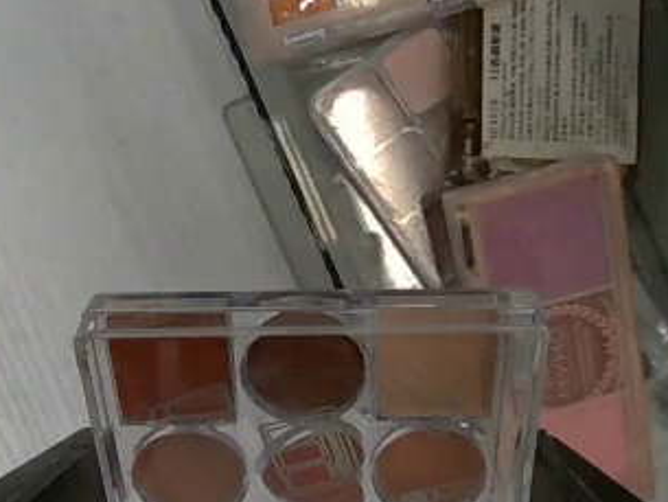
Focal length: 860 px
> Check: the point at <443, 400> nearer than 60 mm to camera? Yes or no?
no
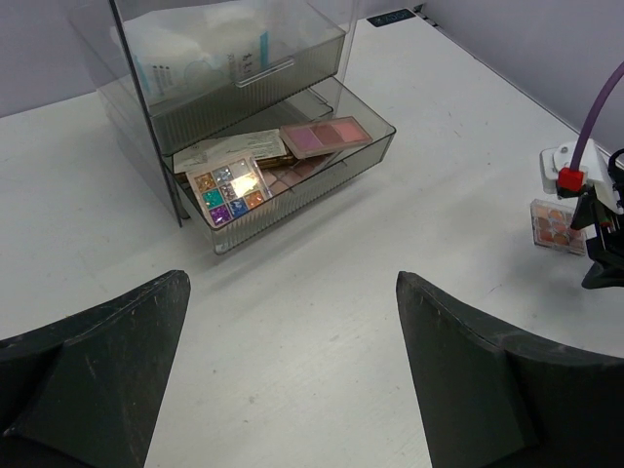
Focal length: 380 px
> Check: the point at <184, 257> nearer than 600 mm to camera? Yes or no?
yes
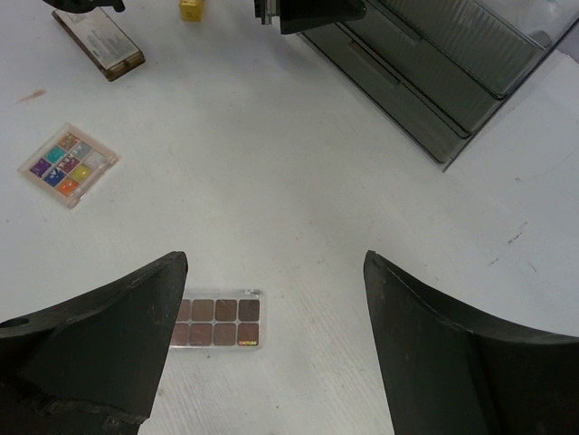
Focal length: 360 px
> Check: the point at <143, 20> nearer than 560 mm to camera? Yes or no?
yes
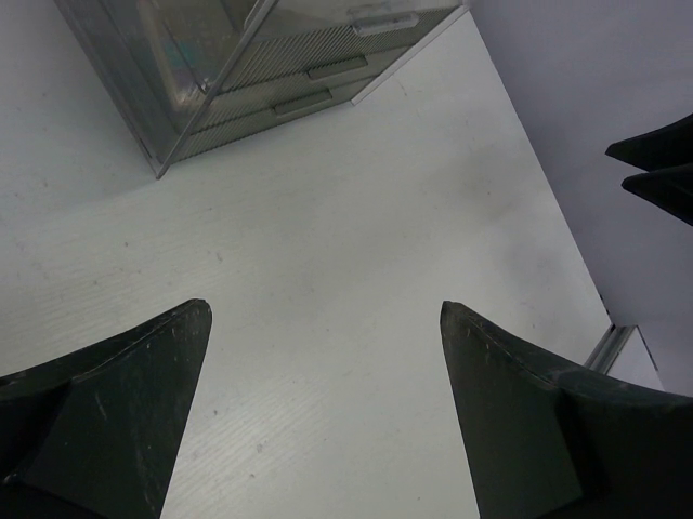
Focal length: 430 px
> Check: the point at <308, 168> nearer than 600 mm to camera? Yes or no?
yes
